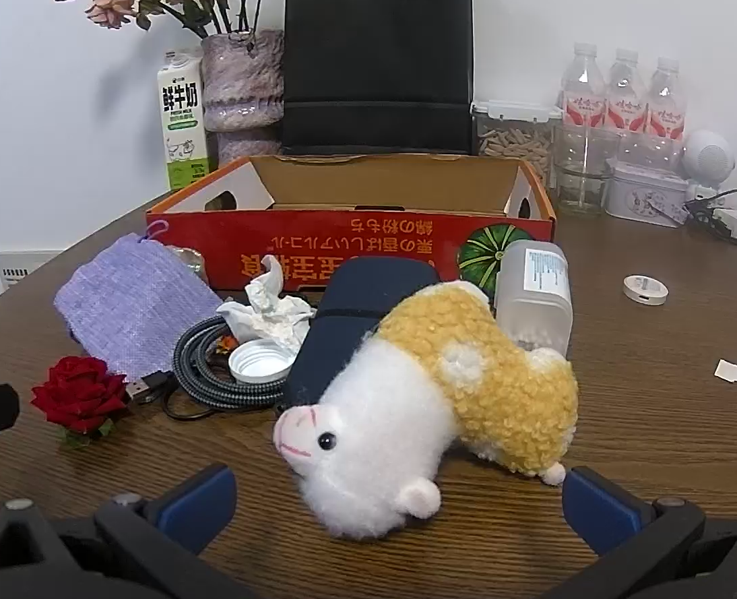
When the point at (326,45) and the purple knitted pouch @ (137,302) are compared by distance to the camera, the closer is the purple knitted pouch @ (137,302).
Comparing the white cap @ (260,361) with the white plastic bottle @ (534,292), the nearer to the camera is the white plastic bottle.
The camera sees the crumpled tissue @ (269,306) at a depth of 0.296 m.
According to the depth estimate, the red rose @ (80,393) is 0.253 m from the camera.
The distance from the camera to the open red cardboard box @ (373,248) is 0.373 m.
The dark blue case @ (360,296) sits 0.304 m from the camera.
